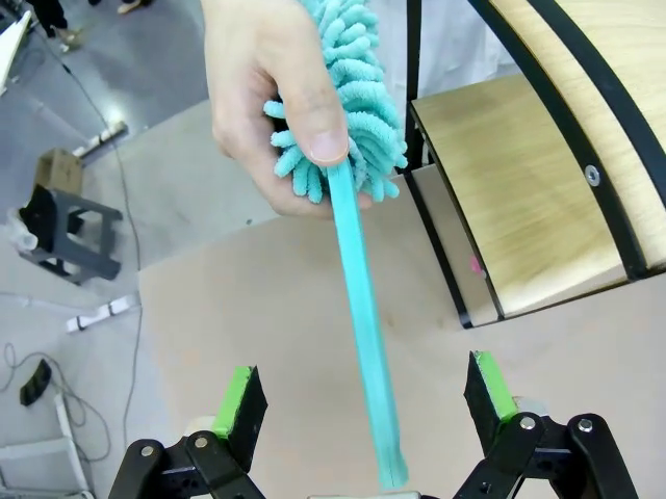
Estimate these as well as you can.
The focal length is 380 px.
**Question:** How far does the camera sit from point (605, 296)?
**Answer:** 39 centimeters

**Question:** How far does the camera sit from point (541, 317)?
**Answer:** 40 centimeters

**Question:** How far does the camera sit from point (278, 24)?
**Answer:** 14 centimeters

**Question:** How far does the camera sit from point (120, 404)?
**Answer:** 136 centimeters

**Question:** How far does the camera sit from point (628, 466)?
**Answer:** 33 centimeters

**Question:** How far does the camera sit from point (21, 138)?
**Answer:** 191 centimeters

